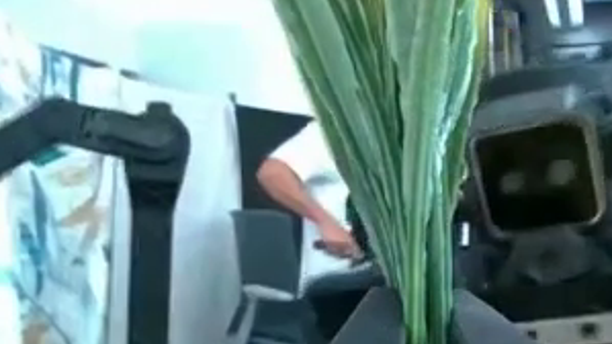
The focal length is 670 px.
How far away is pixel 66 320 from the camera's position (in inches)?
102.80

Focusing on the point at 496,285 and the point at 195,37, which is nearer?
the point at 496,285

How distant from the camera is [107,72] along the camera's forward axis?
2.955 m

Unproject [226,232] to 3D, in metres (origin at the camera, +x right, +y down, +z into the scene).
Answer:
(-0.397, 0.312, 3.437)

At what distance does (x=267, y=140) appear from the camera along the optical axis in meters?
3.662

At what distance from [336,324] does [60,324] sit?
8.374 feet

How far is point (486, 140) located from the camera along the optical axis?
22.9 centimetres

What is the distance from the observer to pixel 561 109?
220 mm

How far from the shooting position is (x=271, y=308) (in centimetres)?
309.3

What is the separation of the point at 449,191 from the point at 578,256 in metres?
0.133

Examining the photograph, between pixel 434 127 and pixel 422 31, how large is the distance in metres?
0.016

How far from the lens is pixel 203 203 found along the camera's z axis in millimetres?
3378

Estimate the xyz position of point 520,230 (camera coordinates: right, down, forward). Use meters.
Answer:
(0.077, 0.021, 0.231)

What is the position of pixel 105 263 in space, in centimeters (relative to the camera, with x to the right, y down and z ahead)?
(-84.8, 39.4, 291.1)

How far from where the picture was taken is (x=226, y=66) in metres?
3.917

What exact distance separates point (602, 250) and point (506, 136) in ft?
0.168

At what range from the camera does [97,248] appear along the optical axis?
2849 mm

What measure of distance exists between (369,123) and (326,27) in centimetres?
2.0

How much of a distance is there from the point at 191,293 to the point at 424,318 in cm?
323.9

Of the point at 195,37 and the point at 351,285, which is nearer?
the point at 351,285
